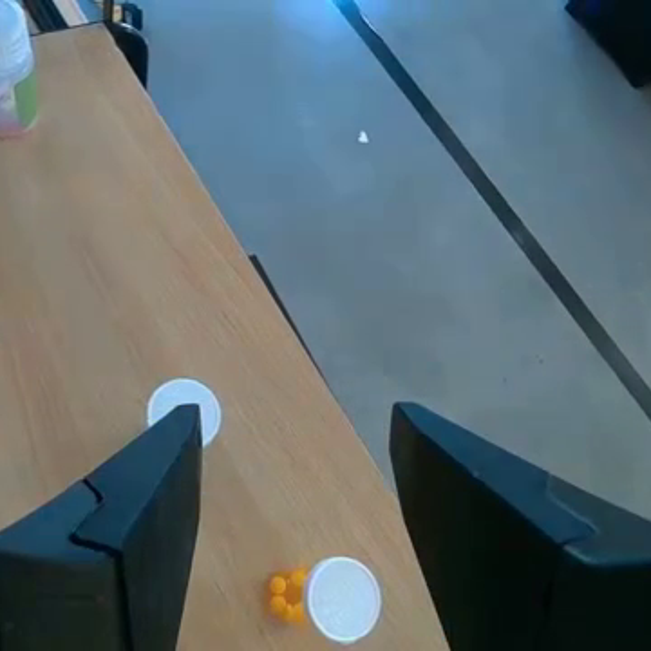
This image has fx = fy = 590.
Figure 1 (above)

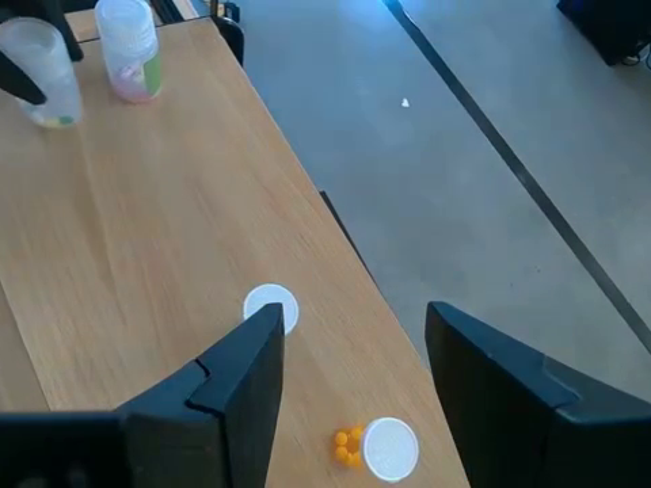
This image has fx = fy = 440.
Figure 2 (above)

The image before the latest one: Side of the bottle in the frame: left.
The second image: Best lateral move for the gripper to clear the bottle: right.
